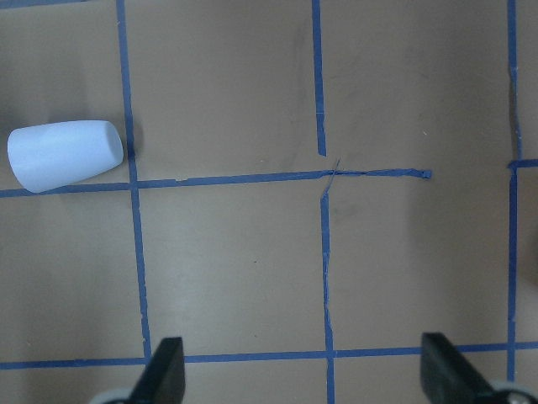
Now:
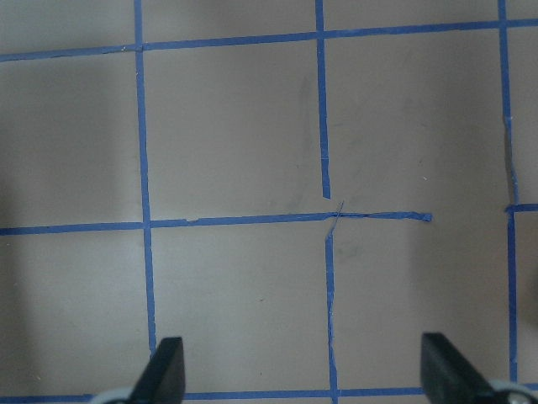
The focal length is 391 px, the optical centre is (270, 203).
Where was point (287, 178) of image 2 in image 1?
[281, 135]
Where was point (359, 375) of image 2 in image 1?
[355, 336]
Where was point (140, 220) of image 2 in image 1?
[127, 180]
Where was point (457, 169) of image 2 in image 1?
[459, 123]
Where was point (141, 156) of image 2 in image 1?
[126, 113]
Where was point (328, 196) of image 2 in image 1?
[323, 153]
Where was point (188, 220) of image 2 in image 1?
[177, 180]
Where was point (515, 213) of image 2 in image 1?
[518, 169]
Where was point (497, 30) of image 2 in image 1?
out of view
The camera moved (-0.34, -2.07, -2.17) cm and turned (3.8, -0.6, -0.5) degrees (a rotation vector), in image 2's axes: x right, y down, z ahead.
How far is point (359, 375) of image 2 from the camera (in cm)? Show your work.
In image 1: (355, 336)
Lens distortion: small
Without the rotation = (355, 336) rotated by (-3.8, 0.6, 0.5) degrees = (360, 367)
Parallax in y = 367 - 375 = -8 px, too small to triangulate
Depth by eye: about 52.0 cm
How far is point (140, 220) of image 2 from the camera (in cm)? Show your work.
In image 1: (127, 180)
Lens distortion: small
Without the rotation = (127, 180) rotated by (-3.8, 0.6, 0.5) degrees = (132, 205)
Parallax in y = 205 - 220 = -15 px
Pixels from centre = 205 - 203 = 2 px
Depth = (focal length * move down - pixels from centre * move ahead) / parallax = (391 * (-2.07) - 2 * (-2.17)) / (-15) = (-809.37 - (-4.34)) / (-15) = -805.03 / (-15) = 53.7 cm
